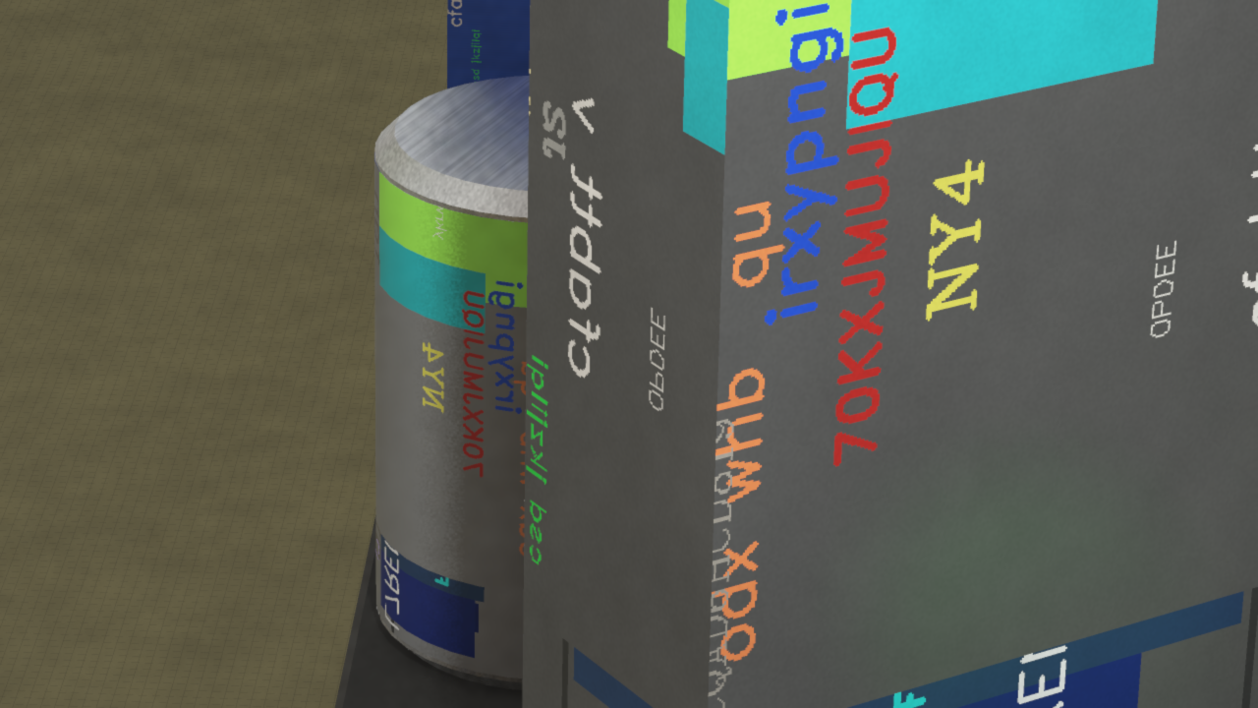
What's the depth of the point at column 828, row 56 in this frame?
Roughly 66.0 cm from the viewpoint.
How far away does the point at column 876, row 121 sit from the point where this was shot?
I'd estimate 67.0 cm.
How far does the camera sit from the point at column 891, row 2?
The point at column 891, row 2 sits about 66.3 cm away.
